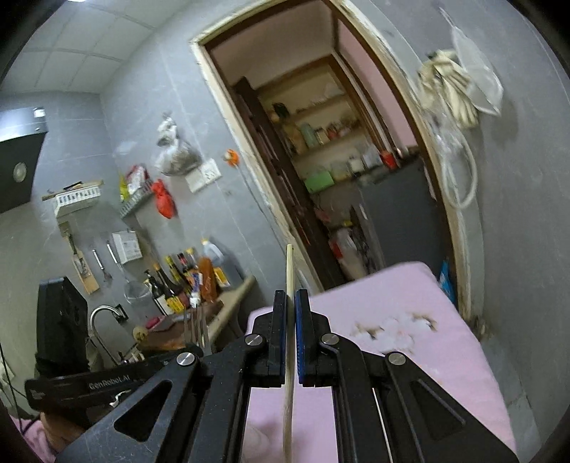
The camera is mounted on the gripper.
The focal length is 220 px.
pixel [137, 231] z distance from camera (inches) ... 40
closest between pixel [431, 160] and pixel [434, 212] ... pixel [431, 160]
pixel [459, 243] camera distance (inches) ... 30
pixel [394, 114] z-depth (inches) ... 48
